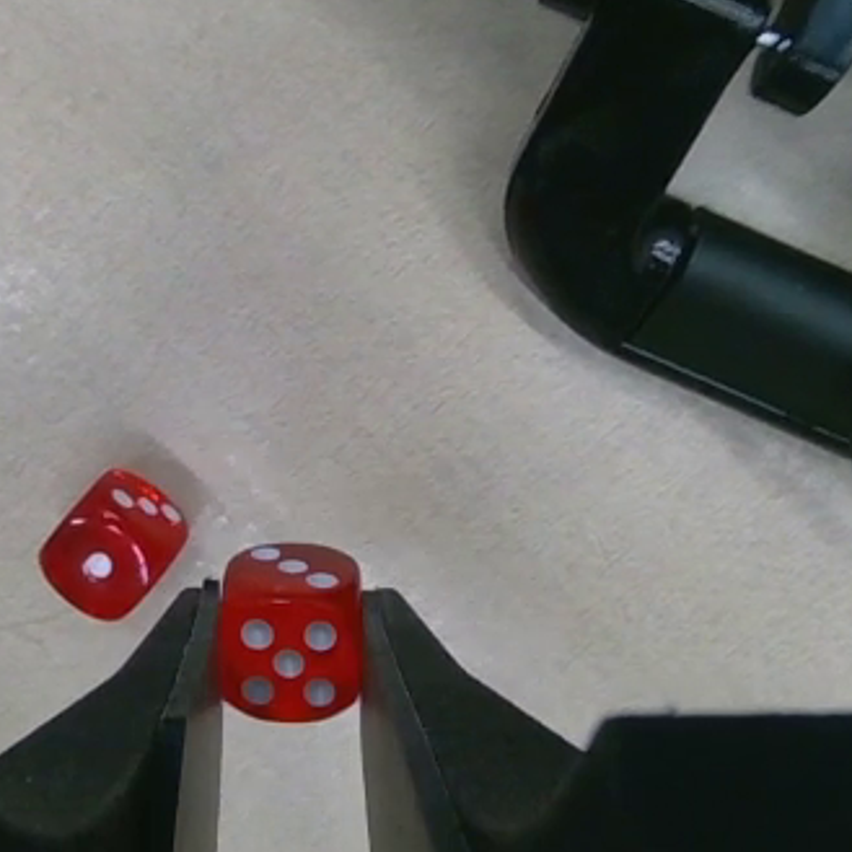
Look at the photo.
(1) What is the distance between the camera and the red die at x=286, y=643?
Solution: 12.6 centimetres
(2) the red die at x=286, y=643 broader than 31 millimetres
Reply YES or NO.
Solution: NO
